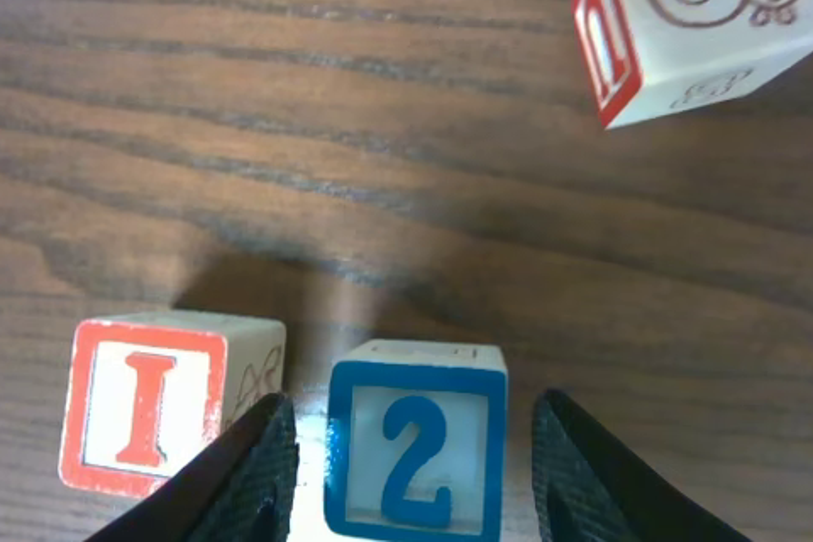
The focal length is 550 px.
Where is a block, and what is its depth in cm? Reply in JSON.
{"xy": [417, 392], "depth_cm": 9.1}
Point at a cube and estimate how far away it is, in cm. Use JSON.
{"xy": [700, 2], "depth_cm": 9.0}
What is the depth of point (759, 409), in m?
0.111
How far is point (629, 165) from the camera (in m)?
0.119
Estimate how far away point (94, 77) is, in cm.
13.8
